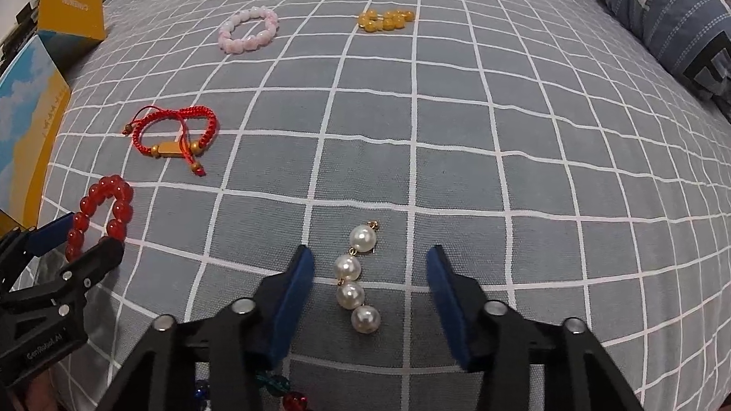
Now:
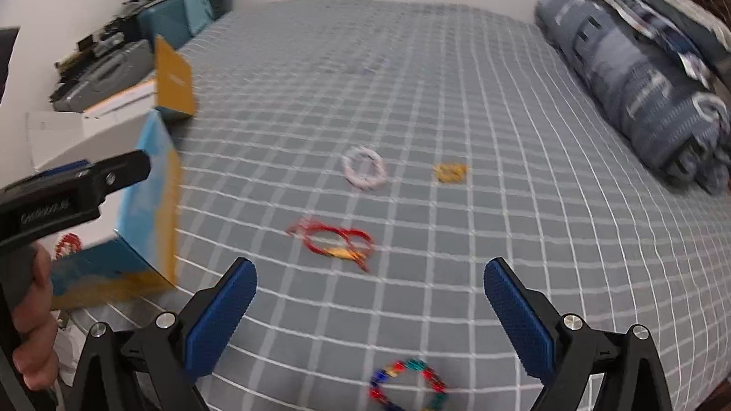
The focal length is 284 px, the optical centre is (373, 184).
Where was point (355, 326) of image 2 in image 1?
[168, 280]
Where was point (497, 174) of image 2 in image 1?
[464, 24]
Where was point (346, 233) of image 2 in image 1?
[185, 116]
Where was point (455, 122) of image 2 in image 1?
out of view
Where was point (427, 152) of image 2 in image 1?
[352, 3]
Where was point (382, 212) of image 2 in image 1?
[256, 80]
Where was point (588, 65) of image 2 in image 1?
out of view
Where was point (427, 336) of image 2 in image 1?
hidden
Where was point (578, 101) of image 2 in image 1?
out of view
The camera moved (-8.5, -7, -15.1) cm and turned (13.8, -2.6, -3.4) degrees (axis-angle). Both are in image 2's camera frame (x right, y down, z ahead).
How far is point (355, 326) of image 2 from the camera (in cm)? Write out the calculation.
Match in image 1: (168, 280)
Lens distortion: too large to triangulate
Depth ≈ 25.1 cm
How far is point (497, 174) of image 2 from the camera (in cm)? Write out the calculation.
Match in image 1: (464, 24)
Lens distortion: too large to triangulate
Depth ≈ 39.8 cm
